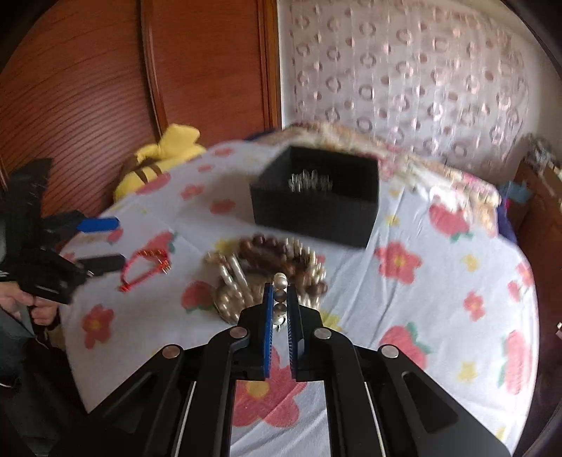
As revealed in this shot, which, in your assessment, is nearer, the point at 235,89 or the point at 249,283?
the point at 249,283

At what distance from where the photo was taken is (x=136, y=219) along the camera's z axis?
0.277 metres

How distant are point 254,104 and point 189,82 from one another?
46.9cm

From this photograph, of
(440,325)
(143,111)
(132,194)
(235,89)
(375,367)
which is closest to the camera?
(375,367)

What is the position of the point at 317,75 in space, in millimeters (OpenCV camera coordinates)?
(359, -1551, 1638)

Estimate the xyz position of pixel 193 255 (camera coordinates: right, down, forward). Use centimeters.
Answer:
(-9.5, 2.0, 22.4)

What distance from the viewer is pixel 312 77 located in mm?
1679

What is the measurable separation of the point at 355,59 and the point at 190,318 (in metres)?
2.139

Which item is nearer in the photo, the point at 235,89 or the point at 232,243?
the point at 232,243

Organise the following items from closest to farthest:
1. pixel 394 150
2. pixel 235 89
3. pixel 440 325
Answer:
pixel 440 325 < pixel 235 89 < pixel 394 150

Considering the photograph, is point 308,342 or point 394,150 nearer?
point 308,342

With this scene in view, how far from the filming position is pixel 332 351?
0.220 ft

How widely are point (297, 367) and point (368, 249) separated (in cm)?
17.9

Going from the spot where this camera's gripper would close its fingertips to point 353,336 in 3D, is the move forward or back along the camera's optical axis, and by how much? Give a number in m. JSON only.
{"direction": "forward", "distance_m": 0.025}

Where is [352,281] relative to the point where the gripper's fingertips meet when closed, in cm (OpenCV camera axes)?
(6.7, 0.5, 6.3)

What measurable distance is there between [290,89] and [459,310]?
2.364 metres

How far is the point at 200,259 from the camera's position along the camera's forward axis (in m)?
0.219

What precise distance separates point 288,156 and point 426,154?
6.290 feet

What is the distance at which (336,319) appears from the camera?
0.546ft

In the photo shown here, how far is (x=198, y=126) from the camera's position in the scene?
2.841 feet

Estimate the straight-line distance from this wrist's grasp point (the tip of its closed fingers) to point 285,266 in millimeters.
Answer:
59

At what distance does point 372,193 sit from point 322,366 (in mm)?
200

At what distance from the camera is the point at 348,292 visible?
184mm

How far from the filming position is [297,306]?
0.320 feet

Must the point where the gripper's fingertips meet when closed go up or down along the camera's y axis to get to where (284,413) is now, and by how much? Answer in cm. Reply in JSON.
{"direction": "down", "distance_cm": 8.7}

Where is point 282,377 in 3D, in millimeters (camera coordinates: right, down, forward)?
(2, 103, 134)

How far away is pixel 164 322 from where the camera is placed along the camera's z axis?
166mm
